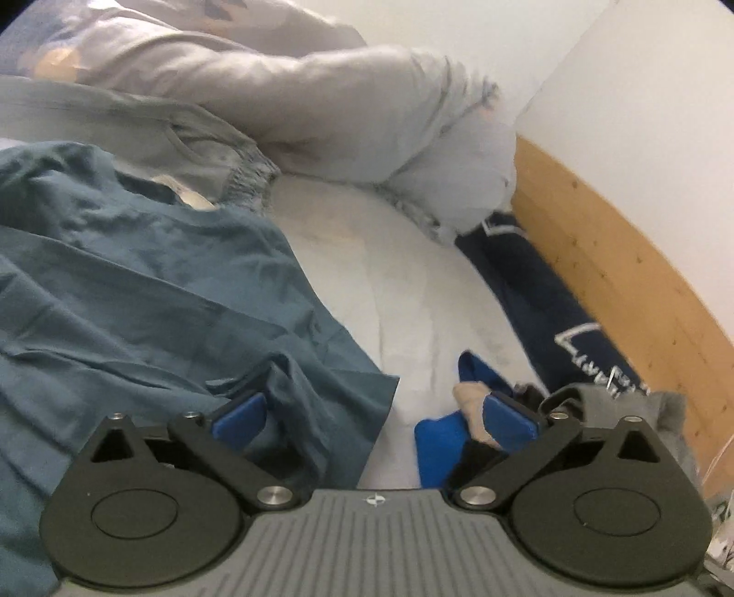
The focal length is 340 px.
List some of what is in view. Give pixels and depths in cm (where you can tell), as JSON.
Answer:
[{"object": "blue shirt", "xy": [152, 294], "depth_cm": 16.9}, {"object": "dark blue pillow", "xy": [550, 294], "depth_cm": 76.7}, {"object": "wooden headboard", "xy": [619, 256], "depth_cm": 81.7}, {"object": "light grey garment", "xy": [201, 152], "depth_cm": 34.9}, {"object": "small pale tag", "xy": [190, 195]}]

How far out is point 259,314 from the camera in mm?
221

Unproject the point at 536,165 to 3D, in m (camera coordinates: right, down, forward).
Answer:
(0.584, -0.543, 1.077)

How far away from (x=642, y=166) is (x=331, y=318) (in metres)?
1.14

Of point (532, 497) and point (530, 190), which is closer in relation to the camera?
point (532, 497)

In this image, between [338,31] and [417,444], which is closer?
[417,444]

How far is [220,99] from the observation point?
362 millimetres

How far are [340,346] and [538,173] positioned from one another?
1151 millimetres

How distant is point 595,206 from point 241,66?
3.377ft

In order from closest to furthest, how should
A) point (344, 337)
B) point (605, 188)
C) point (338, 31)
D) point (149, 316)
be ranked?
point (149, 316), point (344, 337), point (338, 31), point (605, 188)

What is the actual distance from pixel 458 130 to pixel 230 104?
1.705 ft

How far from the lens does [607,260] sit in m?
0.85

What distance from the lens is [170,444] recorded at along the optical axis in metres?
0.08

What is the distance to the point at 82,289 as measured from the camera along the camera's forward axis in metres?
0.15

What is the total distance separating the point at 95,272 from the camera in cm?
15.0

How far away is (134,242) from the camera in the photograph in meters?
0.19

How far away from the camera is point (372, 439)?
0.21 meters

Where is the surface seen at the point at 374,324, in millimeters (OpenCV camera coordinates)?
(-2, 11, 364)
